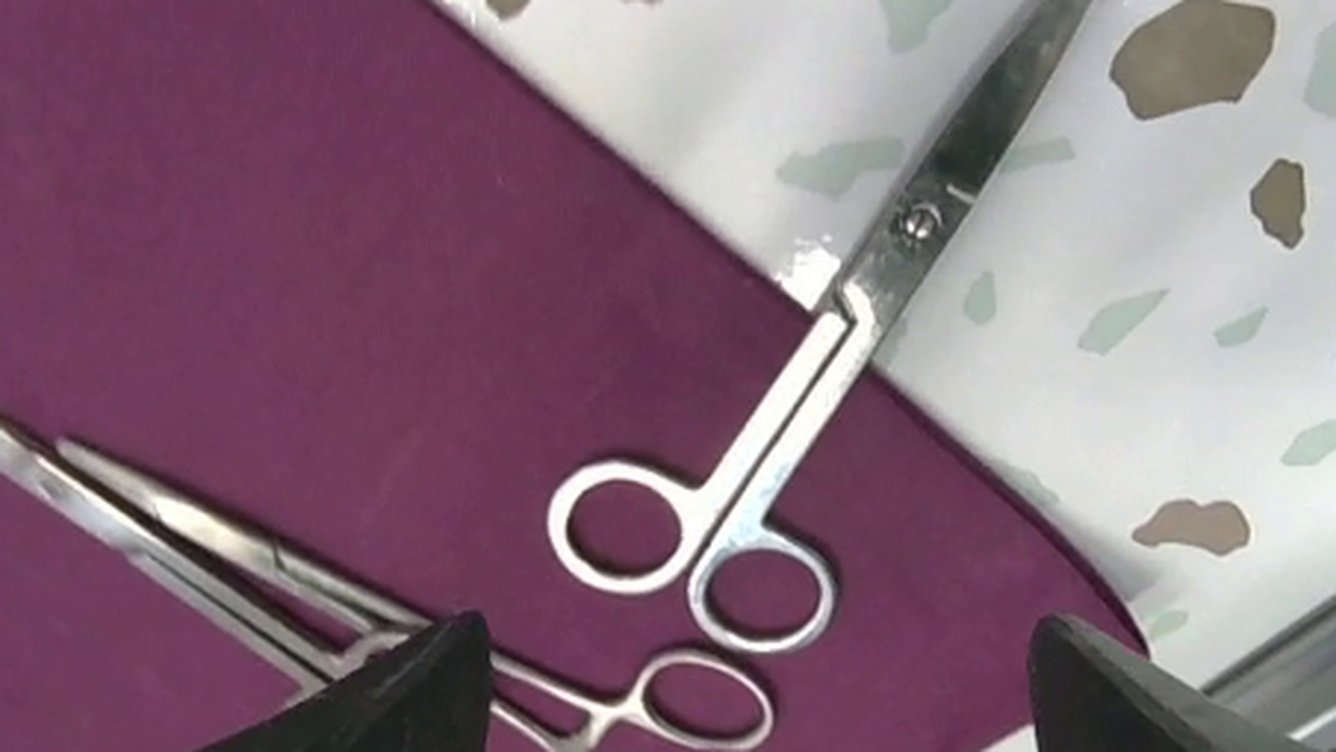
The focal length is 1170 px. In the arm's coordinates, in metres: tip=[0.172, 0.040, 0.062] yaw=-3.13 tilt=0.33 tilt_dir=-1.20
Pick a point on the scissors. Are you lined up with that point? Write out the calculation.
Scissors: pixel (718, 511)
Where the gripper would land: (801, 436)
Offset right in the picture ~ -0.014 m
Offset up in the picture ~ -0.017 m
Picture right, in the arm's axes = (cos(yaw), sin(yaw)) = (cos(-3.13), sin(-3.13)) = (-1.000, -0.012)
Picture up, in the arm's axes = (-sin(yaw), cos(yaw)) = (0.012, -1.000)
Move = offset right * picture right + offset up * picture up = -0.014 * (-1.000, -0.012) + (-0.017) * (0.012, -1.000) = (0.014, 0.017) m
Goal = tip + move = (0.172, 0.040) + (0.014, 0.017) = (0.186, 0.057) m
Distance to move = sqrt(0.014**2 + 0.017**2) = 0.022 m
Lined up (within 0.02 m)? 0.022 >= 0.02, so no
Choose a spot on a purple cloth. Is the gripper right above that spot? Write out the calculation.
Purple cloth: pixel (160, 172)
Where the gripper would land: (801, 436)
Offset right in the picture ~ -0.101 m
Offset up in the picture ~ 0.042 m
Picture right, in the arm's axes = (cos(yaw), sin(yaw)) = (cos(-3.13), sin(-3.13)) = (-1.000, -0.012)
Picture up, in the arm's axes = (-sin(yaw), cos(yaw)) = (0.012, -1.000)
Move = offset right * picture right + offset up * picture up = -0.101 * (-1.000, -0.012) + 0.042 * (0.012, -1.000) = (0.102, -0.041) m
Goal = tip + move = (0.172, 0.040) + (0.102, -0.041) = (0.274, -0.001) m
Distance to move = sqrt(0.102**2 + (-0.041)**2) = 0.110 m
Lined up (within 0.02 m)? 0.110 >= 0.02, so no
